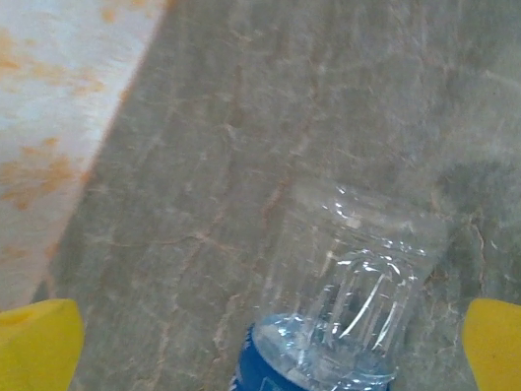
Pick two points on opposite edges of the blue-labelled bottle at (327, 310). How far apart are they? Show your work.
Real size ≈ 7.6 cm
Opposite edges: (263, 290), (403, 334)
Size in pixels = √((403 - 263)² + (334 - 290)²) = 147 px
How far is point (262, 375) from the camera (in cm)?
14.6
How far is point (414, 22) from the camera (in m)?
0.184
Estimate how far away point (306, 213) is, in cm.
20.6
